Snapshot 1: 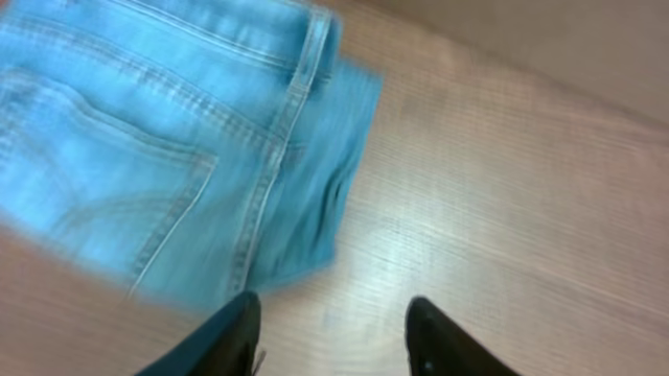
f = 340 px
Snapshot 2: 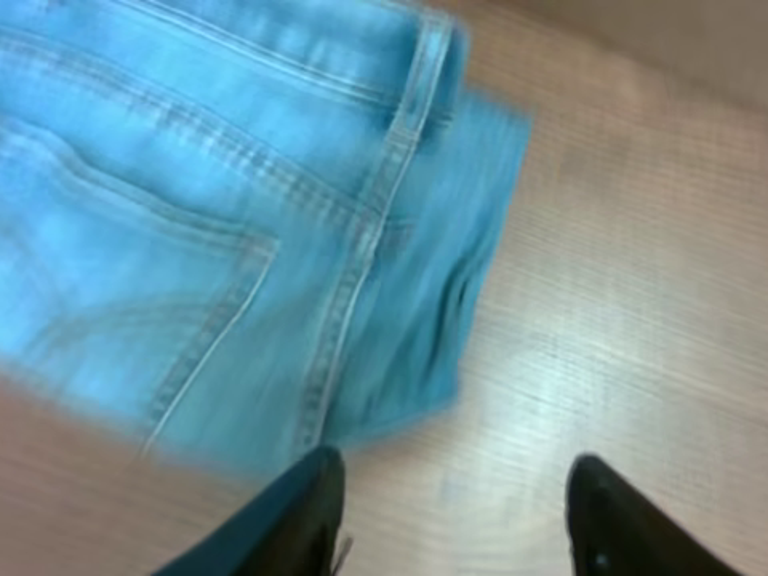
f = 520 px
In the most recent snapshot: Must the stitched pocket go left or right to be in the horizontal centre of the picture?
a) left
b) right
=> b
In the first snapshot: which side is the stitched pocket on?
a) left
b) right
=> a
